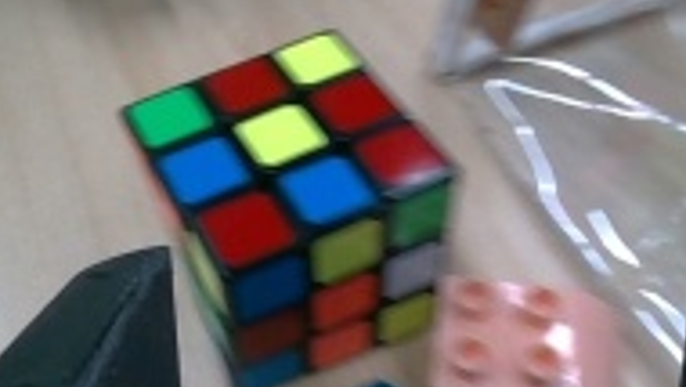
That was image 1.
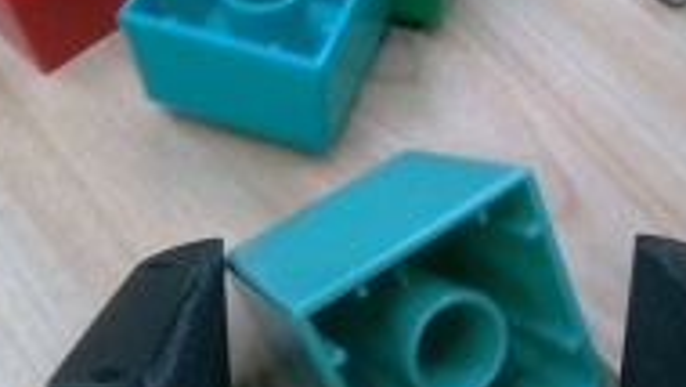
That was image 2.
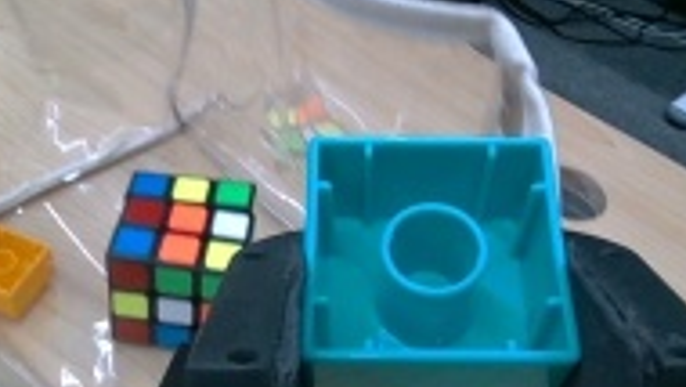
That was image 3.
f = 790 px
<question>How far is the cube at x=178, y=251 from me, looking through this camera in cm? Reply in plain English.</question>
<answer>Estimated at 31.9 centimetres.</answer>
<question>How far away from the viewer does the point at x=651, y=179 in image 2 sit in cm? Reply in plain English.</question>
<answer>Roughly 12.5 centimetres.</answer>
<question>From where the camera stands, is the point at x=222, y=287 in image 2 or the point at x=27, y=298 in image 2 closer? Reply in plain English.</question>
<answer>The point at x=222, y=287 in image 2, by the look of it.</answer>
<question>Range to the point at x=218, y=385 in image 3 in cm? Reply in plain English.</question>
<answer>It's roughly 7.1 centimetres from the lens.</answer>
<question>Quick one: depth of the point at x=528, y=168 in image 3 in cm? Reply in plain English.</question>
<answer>Roughly 10.7 centimetres from the viewpoint.</answer>
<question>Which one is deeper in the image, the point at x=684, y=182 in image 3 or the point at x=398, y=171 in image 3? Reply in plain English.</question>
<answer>The point at x=684, y=182 in image 3 is the farther one.</answer>
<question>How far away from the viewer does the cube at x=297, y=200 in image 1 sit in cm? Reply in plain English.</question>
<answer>Its depth is about 16.0 centimetres.</answer>
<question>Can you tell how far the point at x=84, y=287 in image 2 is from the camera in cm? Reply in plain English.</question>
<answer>I'd say 11.7 centimetres.</answer>
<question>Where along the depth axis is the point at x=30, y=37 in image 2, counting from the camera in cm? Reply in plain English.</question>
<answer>Roughly 13.3 centimetres.</answer>
